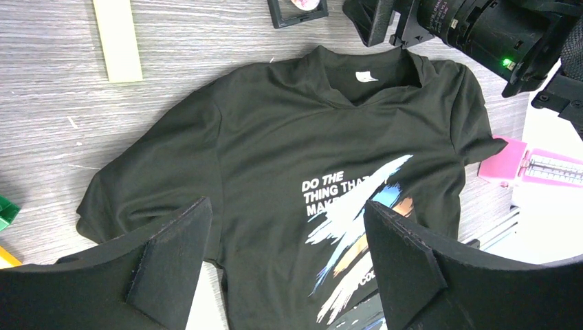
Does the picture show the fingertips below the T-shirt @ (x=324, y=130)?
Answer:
Yes.
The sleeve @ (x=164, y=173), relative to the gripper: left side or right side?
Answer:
Left, as far as I can tell.
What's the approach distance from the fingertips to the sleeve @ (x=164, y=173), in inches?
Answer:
3.2 in forward.
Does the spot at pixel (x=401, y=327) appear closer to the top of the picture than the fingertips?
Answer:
No.
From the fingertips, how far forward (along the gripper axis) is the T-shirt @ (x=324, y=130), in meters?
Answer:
Estimated 0.194 m.
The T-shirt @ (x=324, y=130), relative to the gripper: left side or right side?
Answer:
From what I can see, right.
